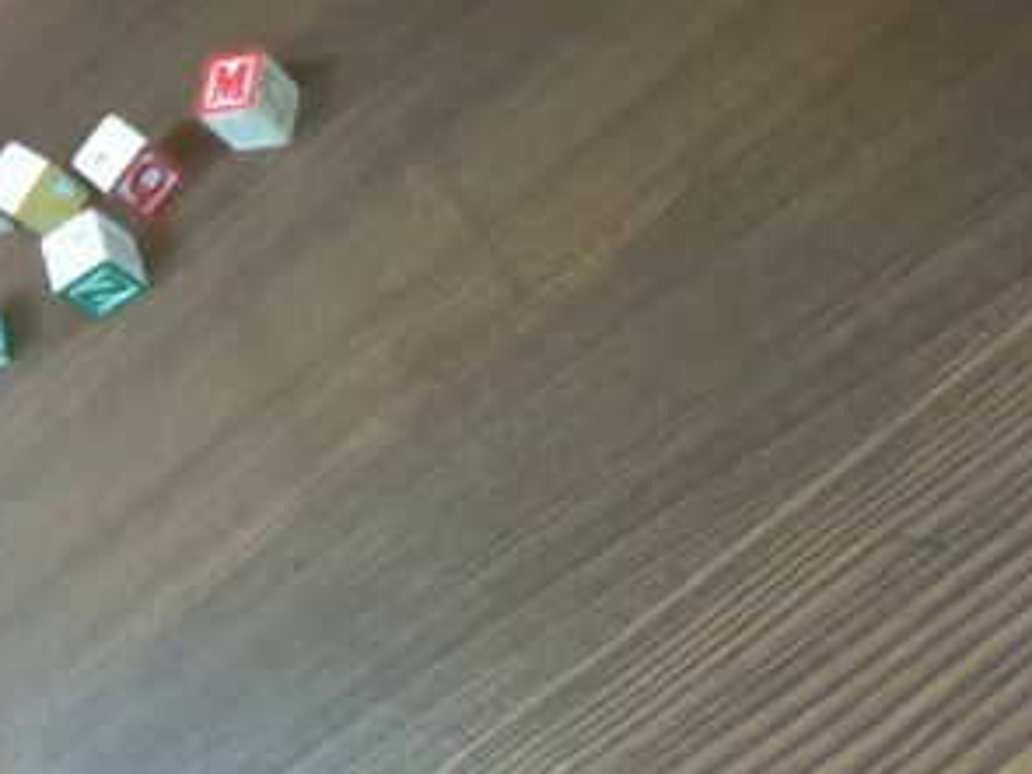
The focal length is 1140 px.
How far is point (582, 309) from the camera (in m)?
0.440
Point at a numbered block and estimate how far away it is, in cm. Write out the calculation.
Location: (250, 96)
Edge pixels: (197, 101), (295, 101)
Apparent size = 295 - 197 = 98 px
Physical size ≈ 4.2 cm
Depth = focal length * physical size / apparent size = 1140 * 4.2 / 98 = 48.9 cm
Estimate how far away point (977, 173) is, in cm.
40.2
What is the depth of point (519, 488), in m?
0.426
